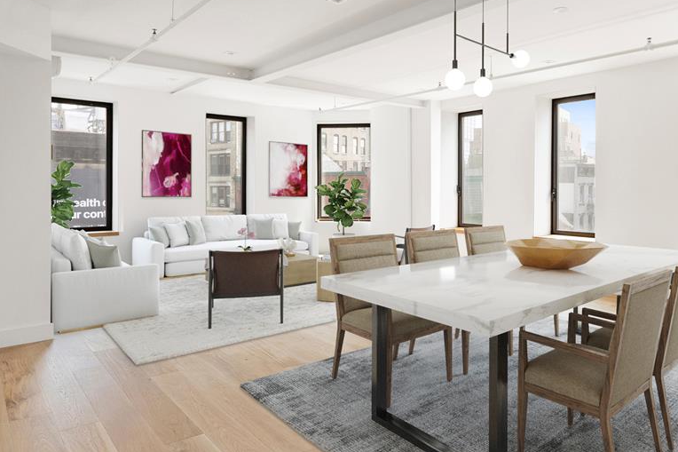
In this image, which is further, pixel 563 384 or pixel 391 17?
pixel 391 17

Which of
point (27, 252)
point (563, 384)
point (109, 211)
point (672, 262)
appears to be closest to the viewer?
point (563, 384)

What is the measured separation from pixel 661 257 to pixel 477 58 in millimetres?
3206

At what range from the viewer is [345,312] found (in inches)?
130

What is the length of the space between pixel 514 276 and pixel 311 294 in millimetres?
3656

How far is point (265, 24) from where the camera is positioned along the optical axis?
16.6ft

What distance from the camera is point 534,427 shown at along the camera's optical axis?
2546 millimetres

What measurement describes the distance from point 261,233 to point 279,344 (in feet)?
14.5

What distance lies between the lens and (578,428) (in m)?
2.51

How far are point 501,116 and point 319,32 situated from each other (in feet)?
10.2

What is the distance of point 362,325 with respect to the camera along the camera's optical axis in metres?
3.13

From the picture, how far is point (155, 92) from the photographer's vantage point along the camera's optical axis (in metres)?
8.14

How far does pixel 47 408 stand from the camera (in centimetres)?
304

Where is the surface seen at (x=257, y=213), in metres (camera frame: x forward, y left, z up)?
(9.01, 1.32, 0.19)

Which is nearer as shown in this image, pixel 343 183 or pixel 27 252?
pixel 27 252

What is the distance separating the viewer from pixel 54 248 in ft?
16.7

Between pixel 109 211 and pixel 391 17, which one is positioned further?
pixel 109 211

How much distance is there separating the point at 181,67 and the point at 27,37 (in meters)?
2.12

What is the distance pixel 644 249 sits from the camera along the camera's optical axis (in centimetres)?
375

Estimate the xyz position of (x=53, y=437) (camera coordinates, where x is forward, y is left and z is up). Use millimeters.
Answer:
(2683, 1388, -1042)

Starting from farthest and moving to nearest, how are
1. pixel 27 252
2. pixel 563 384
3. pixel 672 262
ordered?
pixel 27 252 > pixel 672 262 > pixel 563 384

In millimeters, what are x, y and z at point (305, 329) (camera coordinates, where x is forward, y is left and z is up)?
(4602, 276, -910)

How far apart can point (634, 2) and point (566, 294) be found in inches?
115
